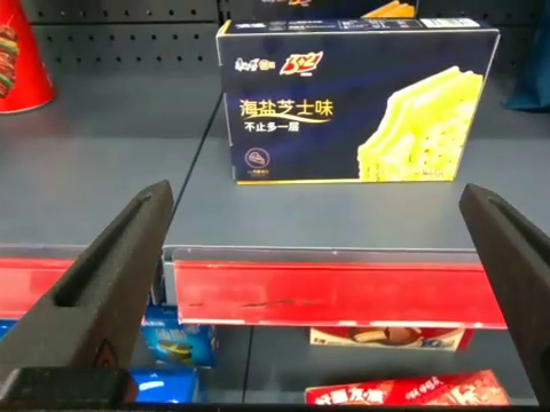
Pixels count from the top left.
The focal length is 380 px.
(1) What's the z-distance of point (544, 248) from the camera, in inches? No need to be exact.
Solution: 3 inches
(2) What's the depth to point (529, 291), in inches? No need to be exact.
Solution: 3 inches
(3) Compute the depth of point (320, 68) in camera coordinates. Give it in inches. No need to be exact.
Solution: 9 inches
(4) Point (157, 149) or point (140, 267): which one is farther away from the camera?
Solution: point (157, 149)
